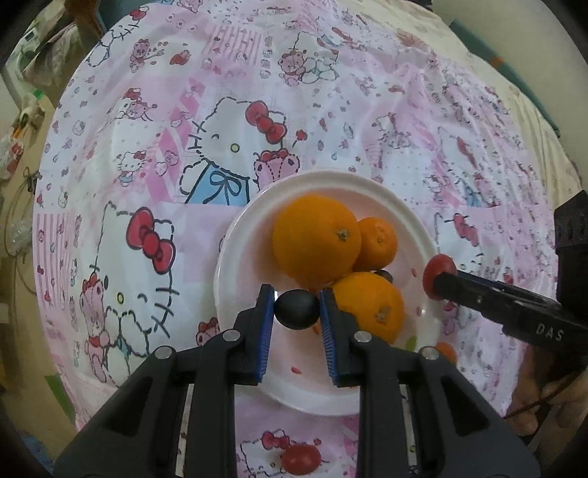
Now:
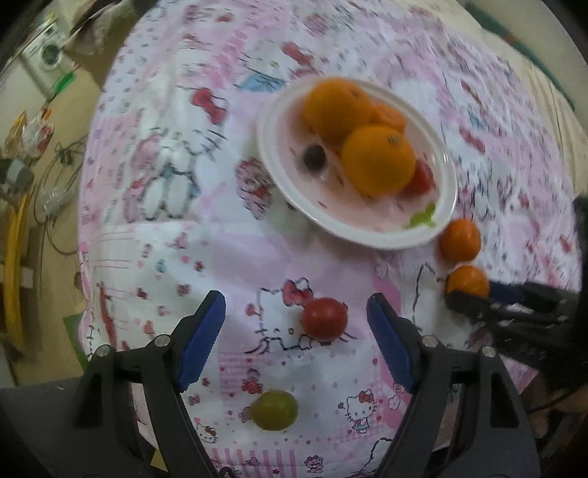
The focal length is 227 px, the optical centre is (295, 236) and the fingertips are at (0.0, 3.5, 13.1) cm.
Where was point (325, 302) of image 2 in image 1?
[301, 450]
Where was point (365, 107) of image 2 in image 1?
[352, 251]
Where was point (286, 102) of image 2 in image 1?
[248, 230]
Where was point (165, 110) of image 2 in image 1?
[100, 238]
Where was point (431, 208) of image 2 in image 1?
[412, 343]
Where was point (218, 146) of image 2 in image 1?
[170, 310]
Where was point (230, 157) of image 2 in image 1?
[187, 321]
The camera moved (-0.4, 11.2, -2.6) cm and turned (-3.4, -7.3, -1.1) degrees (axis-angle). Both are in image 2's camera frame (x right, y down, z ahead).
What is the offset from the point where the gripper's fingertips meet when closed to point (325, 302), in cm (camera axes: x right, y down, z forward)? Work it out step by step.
Match in image 1: (301, 450)
Lens distortion: too large to triangulate
Depth by eye ≈ 14.4 cm
Right of the camera ≈ 2.0 cm
Down from the camera ≈ 4.4 cm
Offset = (right, down, depth) - fingertips = (2.0, 4.4, 14.4) - (0.0, 3.5, 13.1) = (2.0, 0.9, 1.3) cm
Would the fingertips close on that exact spot? maybe
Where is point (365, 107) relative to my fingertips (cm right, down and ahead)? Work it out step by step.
Match in image 1: (352, 251)
Lens distortion: too large to triangulate
Depth by eye ≈ 16.6 cm
Right of the camera ≈ 6.0 cm
Down from the camera ≈ -11.0 cm
Offset = (right, down, depth) - fingertips = (6.0, -11.0, 16.6) - (0.0, 3.5, 13.1) = (6.0, -14.5, 3.5) cm
Would the fingertips close on that exact spot? no
